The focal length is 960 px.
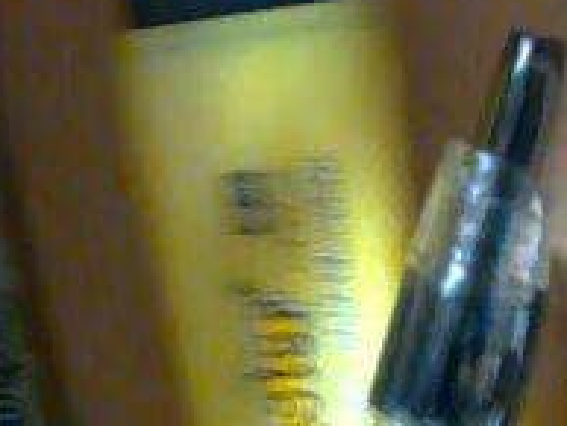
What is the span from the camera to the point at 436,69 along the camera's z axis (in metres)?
0.118

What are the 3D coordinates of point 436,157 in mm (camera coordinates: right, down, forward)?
(19, -7, 118)

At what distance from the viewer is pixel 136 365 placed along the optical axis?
128 mm

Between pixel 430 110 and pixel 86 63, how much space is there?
43mm

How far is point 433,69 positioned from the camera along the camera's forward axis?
0.118 meters

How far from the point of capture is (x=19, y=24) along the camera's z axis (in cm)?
12.1

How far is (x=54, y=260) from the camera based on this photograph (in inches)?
4.97

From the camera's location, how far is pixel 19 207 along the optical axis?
0.125 m

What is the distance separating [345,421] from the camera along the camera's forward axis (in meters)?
0.104

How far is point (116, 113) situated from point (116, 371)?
0.112ft

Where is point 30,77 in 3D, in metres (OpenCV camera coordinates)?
(-0.031, -0.016, 0.122)

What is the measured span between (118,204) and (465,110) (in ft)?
0.149

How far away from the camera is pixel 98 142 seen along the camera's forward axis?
0.123 metres

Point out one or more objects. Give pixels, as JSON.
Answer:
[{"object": "yellow highlighter", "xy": [259, 298]}, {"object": "clear pen", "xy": [436, 389]}]
